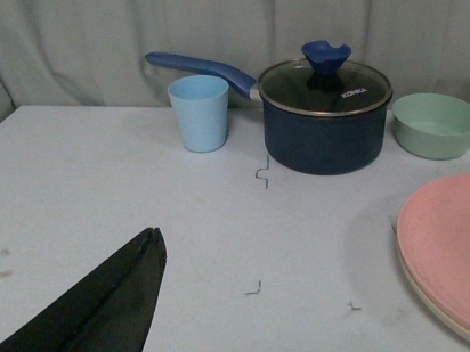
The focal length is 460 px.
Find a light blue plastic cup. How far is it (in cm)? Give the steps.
Pixel: (200, 134)
Endpoints: (197, 75), (197, 152)
Size in the image = 152 − 75 = 77 px
Actual size ≈ 10.1 cm
Distance from the camera = focal length × actual size ÷ size in the image = 460 × 10.1 ÷ 77 = 60.3 cm
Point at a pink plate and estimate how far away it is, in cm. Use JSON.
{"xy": [468, 229], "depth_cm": 46.4}
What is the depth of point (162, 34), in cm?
62.4
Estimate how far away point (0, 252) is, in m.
0.445
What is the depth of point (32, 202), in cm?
51.3
